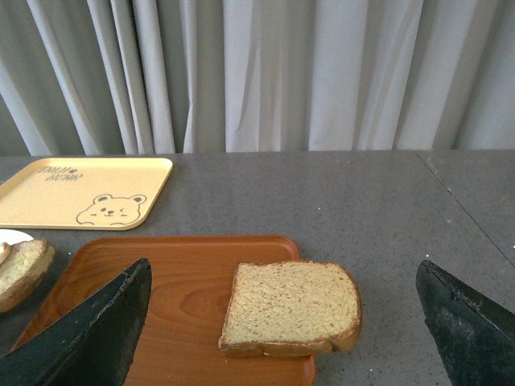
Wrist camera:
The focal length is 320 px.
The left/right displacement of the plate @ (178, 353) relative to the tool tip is 3.6in left.
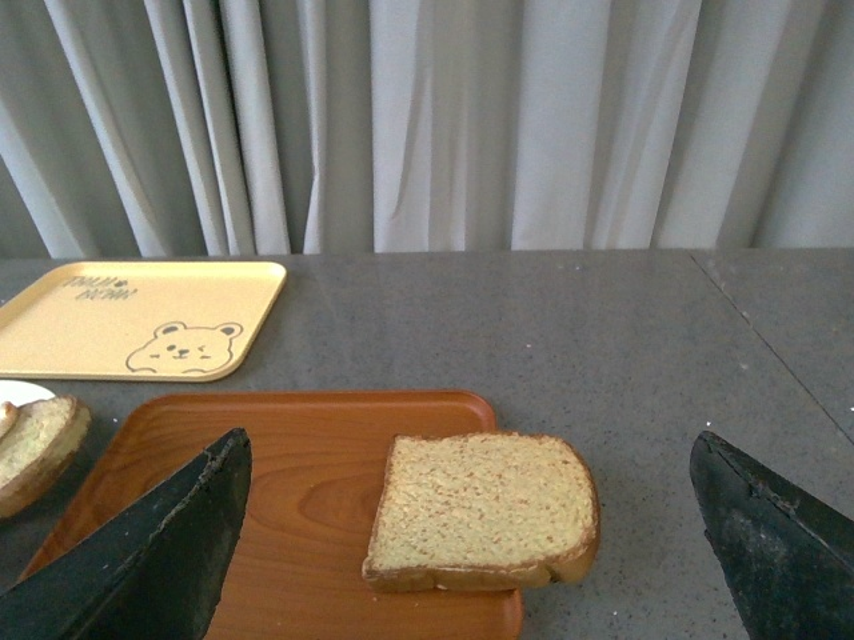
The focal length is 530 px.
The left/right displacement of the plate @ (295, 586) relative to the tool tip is 3.6in left.
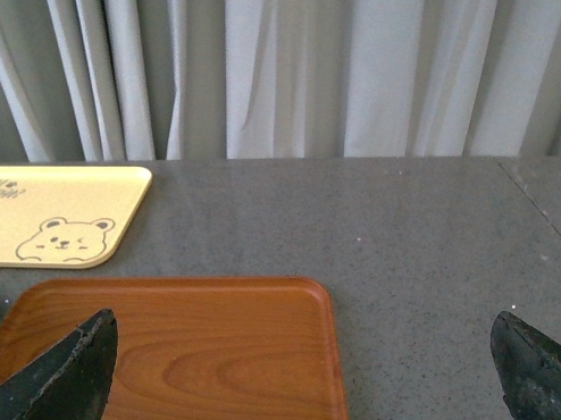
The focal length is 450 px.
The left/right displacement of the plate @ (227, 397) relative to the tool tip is 1.6in left.
